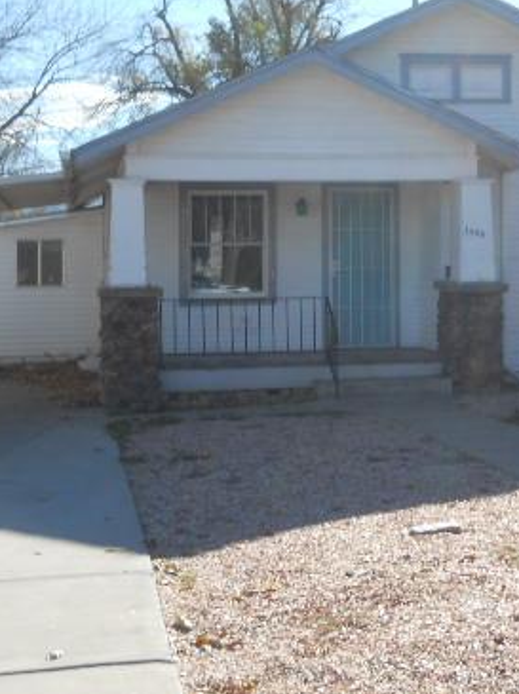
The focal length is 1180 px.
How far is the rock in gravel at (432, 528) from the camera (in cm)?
738.7
